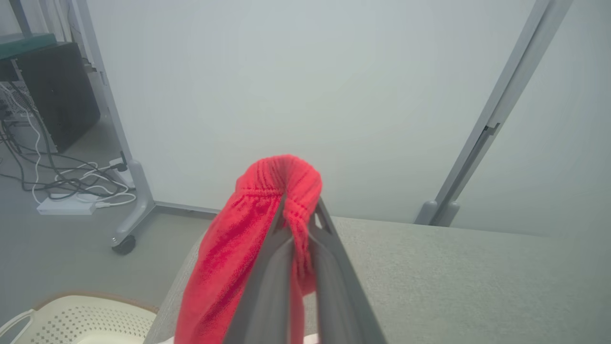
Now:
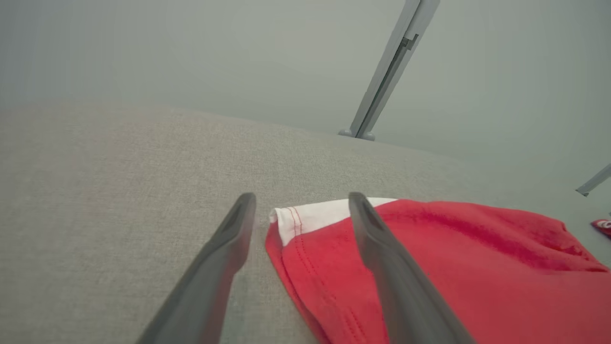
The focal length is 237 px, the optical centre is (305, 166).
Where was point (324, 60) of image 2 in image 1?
[411, 149]
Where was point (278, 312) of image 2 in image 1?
out of view
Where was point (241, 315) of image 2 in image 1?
out of view
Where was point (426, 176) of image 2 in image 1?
[534, 281]
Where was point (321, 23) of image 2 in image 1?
[410, 123]
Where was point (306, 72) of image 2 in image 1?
[394, 159]
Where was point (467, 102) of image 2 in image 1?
[556, 172]
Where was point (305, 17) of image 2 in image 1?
[395, 121]
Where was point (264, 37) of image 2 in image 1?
[360, 137]
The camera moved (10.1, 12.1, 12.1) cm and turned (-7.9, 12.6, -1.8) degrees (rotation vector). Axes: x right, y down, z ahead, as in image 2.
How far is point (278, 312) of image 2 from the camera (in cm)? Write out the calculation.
Match in image 1: out of view, so can't triangulate
Depth by eye: about 13.8 cm
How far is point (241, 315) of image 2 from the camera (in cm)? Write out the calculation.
Match in image 1: out of view, so can't triangulate
Depth by eye: about 13.2 cm
